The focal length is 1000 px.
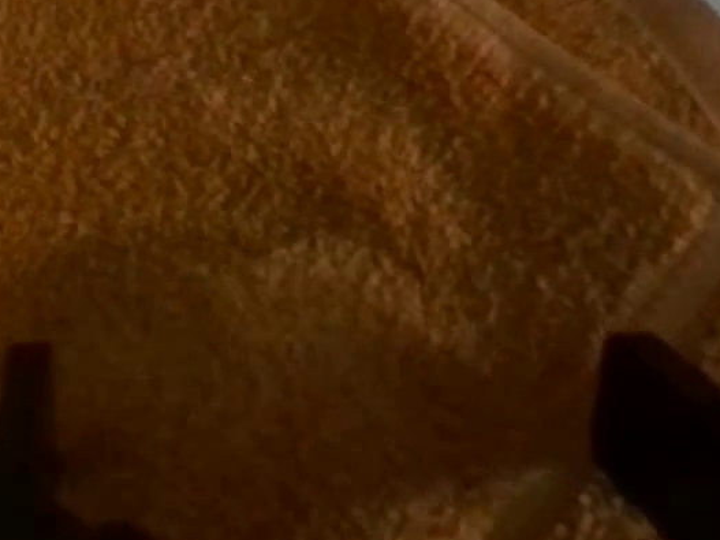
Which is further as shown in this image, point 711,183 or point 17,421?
point 711,183

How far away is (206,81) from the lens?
0.550 ft

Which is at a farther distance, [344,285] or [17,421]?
[344,285]

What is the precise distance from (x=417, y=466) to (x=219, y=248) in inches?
1.89

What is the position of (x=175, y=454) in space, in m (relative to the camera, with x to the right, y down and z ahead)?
(-0.029, 0.029, 0.157)

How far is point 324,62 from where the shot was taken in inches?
6.82

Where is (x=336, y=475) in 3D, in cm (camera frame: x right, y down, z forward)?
(-0.4, 3.3, 16.3)

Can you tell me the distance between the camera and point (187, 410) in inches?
6.24

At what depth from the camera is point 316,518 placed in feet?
0.53

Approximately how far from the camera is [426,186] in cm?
17.4

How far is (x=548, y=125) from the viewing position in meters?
0.18

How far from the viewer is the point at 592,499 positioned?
0.17 meters

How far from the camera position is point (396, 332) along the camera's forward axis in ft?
0.56

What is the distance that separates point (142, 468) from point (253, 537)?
0.067 feet

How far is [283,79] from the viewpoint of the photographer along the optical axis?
0.562 ft

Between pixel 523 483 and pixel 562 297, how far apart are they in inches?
1.23

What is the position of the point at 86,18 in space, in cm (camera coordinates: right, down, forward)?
(-4.6, -4.3, 16.4)

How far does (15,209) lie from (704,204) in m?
0.11

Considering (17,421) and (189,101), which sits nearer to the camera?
(17,421)

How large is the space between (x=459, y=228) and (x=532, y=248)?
12mm
